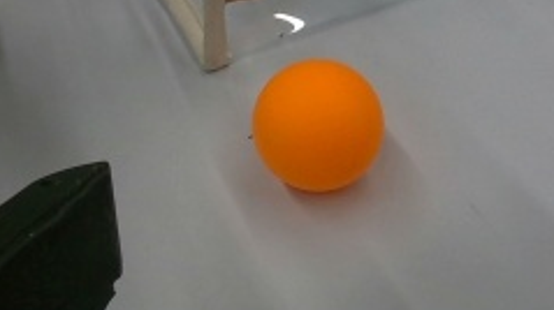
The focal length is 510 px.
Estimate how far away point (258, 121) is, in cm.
15.0
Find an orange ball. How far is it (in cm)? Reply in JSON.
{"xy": [318, 119], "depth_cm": 13.8}
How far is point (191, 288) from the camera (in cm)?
14.7
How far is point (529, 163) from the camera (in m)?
0.17
